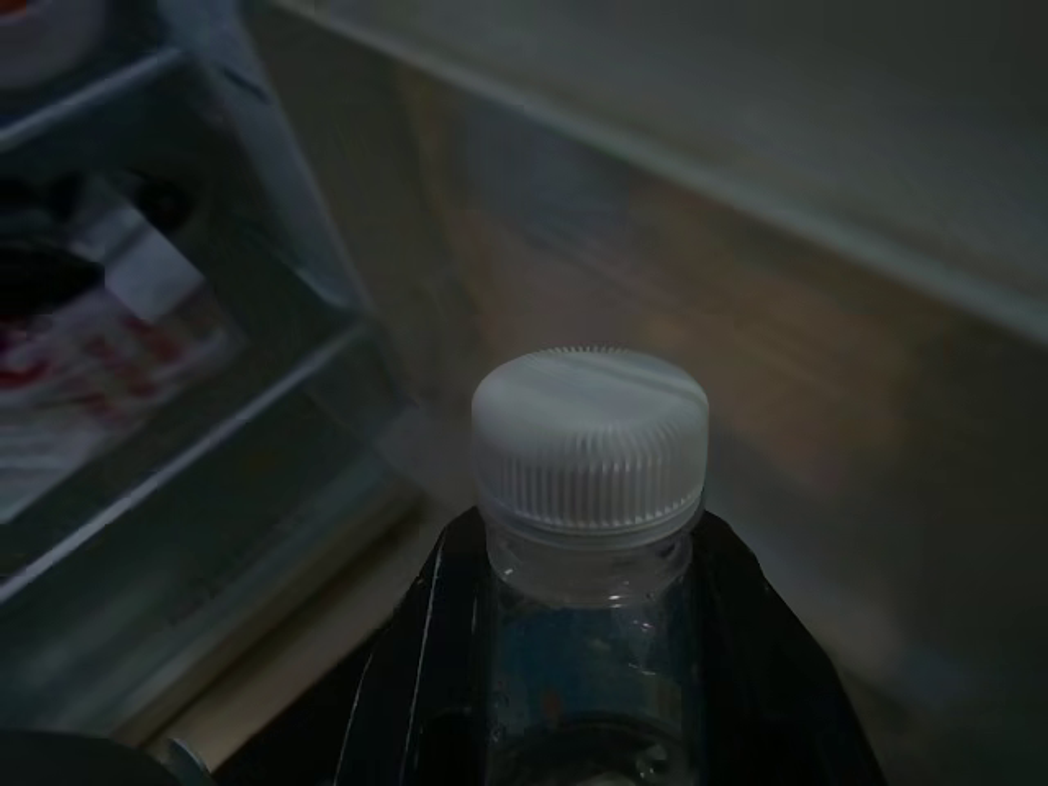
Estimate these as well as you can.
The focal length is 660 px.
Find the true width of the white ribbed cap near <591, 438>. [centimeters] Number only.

2.6

